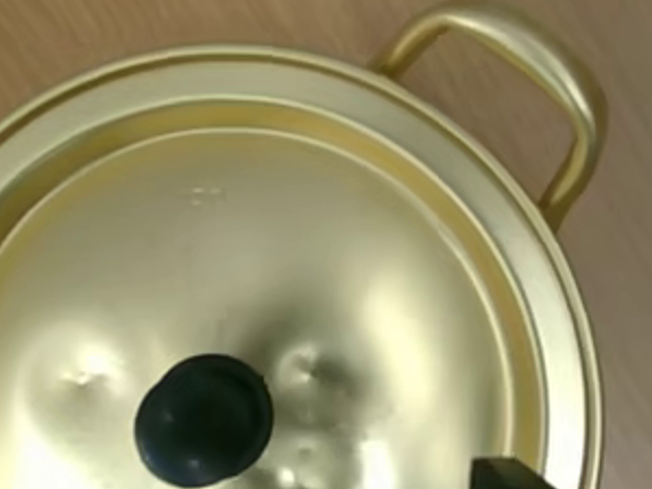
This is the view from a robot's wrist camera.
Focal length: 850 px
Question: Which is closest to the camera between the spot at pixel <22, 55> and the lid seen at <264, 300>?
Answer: the lid seen at <264, 300>

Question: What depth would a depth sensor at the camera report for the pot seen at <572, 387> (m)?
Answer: 0.191 m

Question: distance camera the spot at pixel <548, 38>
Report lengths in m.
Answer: 0.175 m

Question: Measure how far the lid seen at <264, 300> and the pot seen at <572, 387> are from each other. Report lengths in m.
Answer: 0.072 m

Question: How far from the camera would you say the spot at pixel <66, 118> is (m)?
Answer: 0.201 m

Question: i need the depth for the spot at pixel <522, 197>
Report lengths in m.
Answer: 0.194 m

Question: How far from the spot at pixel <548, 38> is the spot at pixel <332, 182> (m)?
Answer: 0.058 m

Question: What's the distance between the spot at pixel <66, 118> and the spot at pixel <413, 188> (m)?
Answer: 0.083 m

